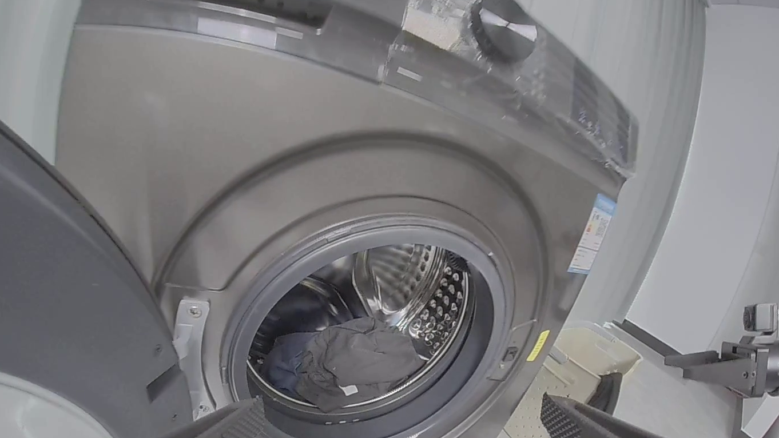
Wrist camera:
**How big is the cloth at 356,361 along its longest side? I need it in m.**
Approx. 0.193 meters.

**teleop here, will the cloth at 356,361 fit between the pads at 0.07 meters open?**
Nope.

